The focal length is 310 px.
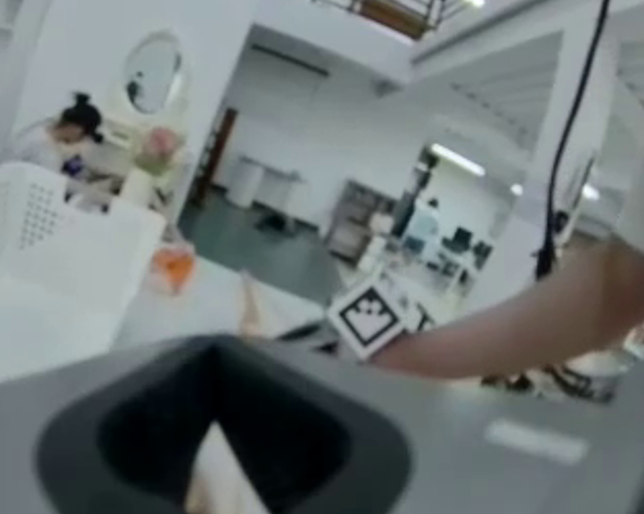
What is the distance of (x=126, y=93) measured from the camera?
167.7 centimetres

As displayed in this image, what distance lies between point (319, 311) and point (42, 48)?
2.738 meters

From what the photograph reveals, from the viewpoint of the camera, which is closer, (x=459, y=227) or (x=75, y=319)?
(x=75, y=319)

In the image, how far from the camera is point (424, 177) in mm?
5942

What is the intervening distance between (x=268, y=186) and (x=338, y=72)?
2035mm

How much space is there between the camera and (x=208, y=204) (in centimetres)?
377.0

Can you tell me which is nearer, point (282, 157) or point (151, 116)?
point (151, 116)

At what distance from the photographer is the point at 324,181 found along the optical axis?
15.756 ft

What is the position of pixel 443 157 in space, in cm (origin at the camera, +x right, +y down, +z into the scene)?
(236.9, -177.3, 585.5)

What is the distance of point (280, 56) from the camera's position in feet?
12.007

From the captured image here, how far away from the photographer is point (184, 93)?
70.04 inches

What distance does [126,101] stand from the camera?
5.537 ft

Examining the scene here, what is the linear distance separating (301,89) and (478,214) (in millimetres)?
4450

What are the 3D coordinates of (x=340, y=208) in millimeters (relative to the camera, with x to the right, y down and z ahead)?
(305, -747, 4984)

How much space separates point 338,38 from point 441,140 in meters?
3.028

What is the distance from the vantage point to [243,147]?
431.1 cm

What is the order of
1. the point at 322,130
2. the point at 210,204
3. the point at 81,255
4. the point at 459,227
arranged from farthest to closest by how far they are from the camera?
1. the point at 459,227
2. the point at 322,130
3. the point at 210,204
4. the point at 81,255

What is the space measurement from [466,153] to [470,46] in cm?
351.2

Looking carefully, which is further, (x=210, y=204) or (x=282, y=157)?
(x=282, y=157)

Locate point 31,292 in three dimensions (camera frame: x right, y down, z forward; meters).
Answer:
(-0.446, 0.086, 0.359)

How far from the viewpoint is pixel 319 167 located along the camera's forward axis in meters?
4.700

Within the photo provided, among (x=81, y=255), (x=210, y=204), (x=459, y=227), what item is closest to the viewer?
(x=81, y=255)

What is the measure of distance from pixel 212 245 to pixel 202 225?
445 mm
